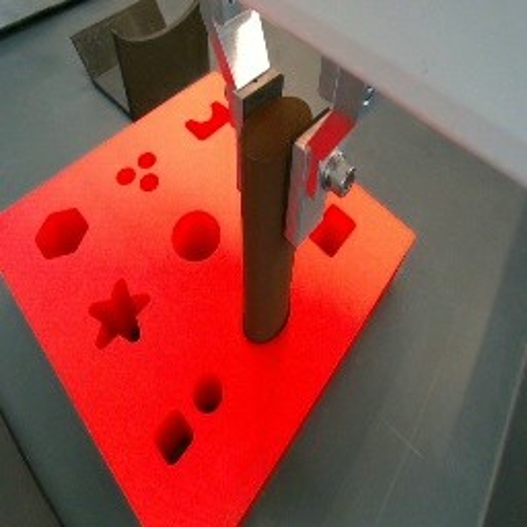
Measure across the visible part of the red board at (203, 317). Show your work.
Physical size ≈ 22.8 cm
Endpoints: (40, 190), (314, 404)
Size in the image = √((314 − 40)² + (404 − 190)²) = 348 px
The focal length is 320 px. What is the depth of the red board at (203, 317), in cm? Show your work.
Distance from the camera = focal length × physical size / size in the image = 320 × 22.8 / 348 = 21.0 cm
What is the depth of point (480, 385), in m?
0.24
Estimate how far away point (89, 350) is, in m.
0.19
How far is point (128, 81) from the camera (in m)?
0.33
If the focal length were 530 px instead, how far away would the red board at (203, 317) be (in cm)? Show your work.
Distance from the camera = focal length × physical size / size in the image = 530 × 22.8 / 348 = 34.7 cm
